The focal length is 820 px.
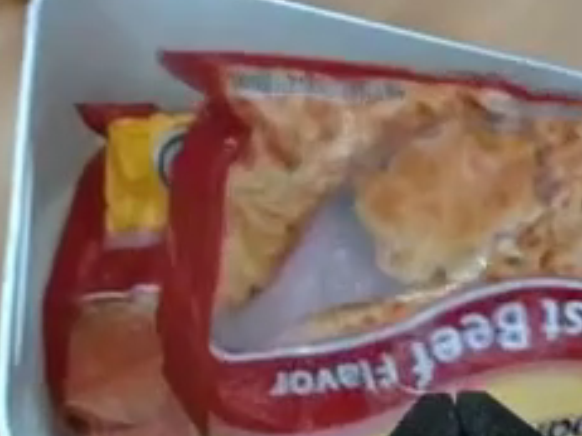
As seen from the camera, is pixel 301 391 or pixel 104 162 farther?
pixel 104 162

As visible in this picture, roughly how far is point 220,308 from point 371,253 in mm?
34

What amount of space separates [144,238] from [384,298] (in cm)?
7.0

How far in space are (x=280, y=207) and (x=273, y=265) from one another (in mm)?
13

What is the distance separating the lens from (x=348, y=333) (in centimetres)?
16.7

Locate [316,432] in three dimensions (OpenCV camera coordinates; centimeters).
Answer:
(0.5, 4.4, 16.3)

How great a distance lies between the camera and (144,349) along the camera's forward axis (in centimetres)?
19.5

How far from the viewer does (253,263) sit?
0.175 m

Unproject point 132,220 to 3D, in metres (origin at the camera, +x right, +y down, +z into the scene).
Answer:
(-0.039, 0.001, 0.212)

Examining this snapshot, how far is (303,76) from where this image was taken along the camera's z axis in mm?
183

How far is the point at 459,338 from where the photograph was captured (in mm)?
164

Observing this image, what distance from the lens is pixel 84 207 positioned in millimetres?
222

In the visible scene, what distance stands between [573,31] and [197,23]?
27.5cm

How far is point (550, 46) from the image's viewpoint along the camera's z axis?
409 mm

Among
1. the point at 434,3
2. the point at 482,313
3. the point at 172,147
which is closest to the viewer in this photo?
the point at 482,313

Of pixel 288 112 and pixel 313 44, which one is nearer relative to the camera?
pixel 288 112

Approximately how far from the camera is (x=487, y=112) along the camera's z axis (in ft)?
0.578
